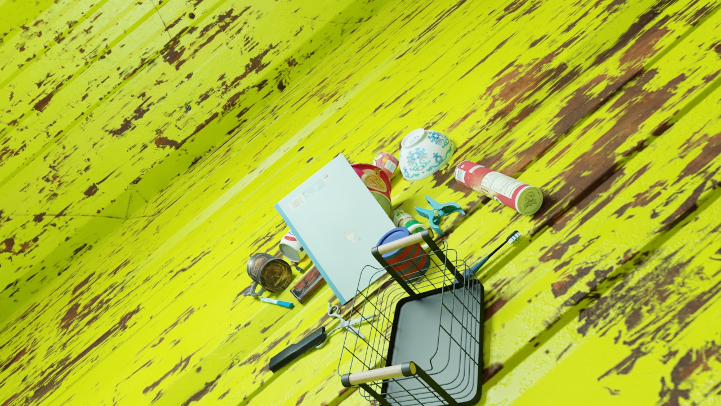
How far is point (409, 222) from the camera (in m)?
1.038
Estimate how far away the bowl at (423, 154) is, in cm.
123.7
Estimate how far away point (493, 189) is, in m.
0.942
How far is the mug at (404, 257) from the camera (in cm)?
96.4
